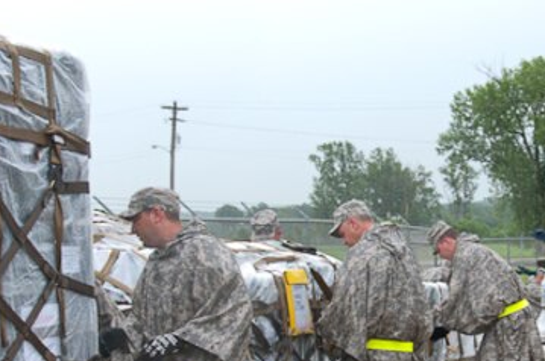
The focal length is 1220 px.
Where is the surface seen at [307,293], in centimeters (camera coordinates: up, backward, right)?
(-69, -742, 21)

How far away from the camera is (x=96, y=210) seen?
9.65m

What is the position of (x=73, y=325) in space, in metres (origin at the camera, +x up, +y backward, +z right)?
(-0.62, -5.24, -0.84)

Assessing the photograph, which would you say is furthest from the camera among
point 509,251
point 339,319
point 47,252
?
point 509,251

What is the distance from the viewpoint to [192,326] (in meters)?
5.44

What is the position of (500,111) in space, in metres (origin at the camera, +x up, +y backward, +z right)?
(4.03, -70.21, 13.19)

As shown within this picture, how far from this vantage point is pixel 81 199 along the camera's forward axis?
5.38 m

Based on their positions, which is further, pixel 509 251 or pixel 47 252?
pixel 509 251

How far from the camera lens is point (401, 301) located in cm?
739

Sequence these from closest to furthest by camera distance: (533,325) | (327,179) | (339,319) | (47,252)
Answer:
(47,252) < (339,319) < (533,325) < (327,179)

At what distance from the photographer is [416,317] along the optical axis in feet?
24.4

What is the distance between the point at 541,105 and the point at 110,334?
218 ft

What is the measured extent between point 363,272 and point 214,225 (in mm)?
11137

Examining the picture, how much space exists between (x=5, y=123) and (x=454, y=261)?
5.26 m

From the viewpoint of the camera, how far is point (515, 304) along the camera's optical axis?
9.67 metres

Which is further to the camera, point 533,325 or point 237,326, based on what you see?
point 533,325

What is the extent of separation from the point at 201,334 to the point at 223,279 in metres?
0.30

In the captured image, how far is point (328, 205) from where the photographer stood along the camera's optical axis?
5744 cm

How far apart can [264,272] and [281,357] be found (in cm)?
51

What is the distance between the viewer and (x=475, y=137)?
234 feet

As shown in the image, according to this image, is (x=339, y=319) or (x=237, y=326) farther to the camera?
(x=339, y=319)

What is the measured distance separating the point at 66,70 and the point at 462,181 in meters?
68.0

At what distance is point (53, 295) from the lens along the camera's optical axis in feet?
16.9
